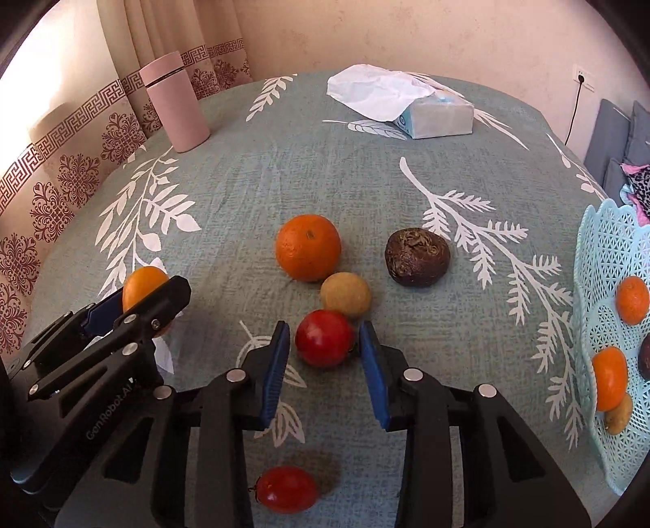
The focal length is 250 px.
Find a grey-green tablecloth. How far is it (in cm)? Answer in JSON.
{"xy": [309, 171], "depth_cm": 21.6}
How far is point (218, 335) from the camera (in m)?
0.139
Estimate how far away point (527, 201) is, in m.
0.165
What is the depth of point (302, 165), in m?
0.222
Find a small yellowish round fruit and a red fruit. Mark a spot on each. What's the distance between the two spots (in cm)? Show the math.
Small yellowish round fruit: pixel (345, 295), depth ≈ 12.3 cm
Red fruit: pixel (324, 343), depth ≈ 11.0 cm
Offset in the image plane ≈ 2.3 cm
Depth offset = 12.3 - 11.0 = 1.3 cm
Straight-line distance = √(offset in the image plane² + depth offset²) = √(2.3² + 1.3²) = 2.6 cm
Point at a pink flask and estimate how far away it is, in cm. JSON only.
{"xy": [177, 108], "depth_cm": 25.5}
